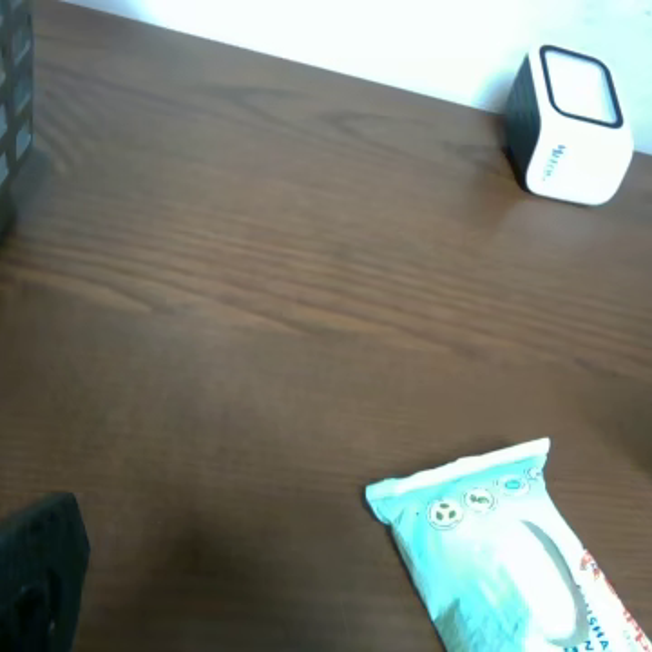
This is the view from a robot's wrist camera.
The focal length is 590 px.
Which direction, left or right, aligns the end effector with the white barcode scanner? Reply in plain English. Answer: Relative to the end effector, the white barcode scanner falls on the right.
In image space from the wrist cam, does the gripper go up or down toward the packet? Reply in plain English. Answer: To line up on the packet, the camera view shows the gripper should go down.
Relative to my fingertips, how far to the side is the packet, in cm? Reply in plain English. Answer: The left/right displacement of the packet relative to the tool tip is 4.1 cm right.
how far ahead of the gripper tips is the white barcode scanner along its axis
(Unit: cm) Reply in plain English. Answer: To be level with the white barcode scanner, the gripper must still advance 40.5 cm.
